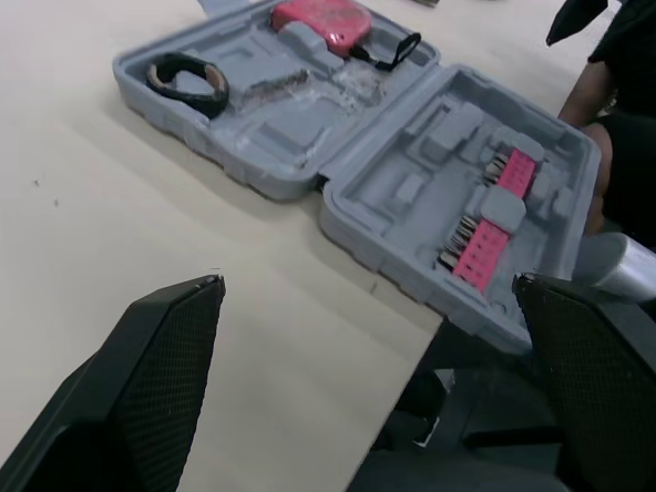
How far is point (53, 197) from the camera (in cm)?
18.0

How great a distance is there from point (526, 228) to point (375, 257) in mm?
98

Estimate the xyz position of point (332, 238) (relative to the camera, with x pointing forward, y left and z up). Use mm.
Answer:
(198, -2, 3)

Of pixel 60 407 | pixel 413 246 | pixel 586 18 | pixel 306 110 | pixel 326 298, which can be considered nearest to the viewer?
pixel 60 407

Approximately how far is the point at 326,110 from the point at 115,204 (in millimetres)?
130

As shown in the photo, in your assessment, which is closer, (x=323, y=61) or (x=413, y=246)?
(x=413, y=246)

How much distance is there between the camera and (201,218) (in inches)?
7.56

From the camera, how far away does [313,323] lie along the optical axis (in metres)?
0.17

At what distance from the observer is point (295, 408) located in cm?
15.2

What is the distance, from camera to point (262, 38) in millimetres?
282

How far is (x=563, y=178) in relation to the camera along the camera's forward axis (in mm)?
275

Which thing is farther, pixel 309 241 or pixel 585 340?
pixel 309 241

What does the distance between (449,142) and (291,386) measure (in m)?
0.17

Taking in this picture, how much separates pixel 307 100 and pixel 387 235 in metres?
0.11

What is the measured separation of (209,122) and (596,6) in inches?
11.88

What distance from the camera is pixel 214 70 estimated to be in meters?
0.24

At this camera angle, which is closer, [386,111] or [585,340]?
[585,340]

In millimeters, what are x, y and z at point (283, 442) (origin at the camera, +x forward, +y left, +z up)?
(144, 15, -66)

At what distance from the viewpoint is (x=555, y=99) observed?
1.260 feet

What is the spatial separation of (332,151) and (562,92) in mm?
295

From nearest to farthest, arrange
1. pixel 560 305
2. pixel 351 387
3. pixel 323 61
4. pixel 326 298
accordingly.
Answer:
pixel 560 305, pixel 351 387, pixel 326 298, pixel 323 61

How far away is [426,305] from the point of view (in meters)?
0.19

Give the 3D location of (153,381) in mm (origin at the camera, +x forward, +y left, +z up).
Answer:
(65, 26, -20)
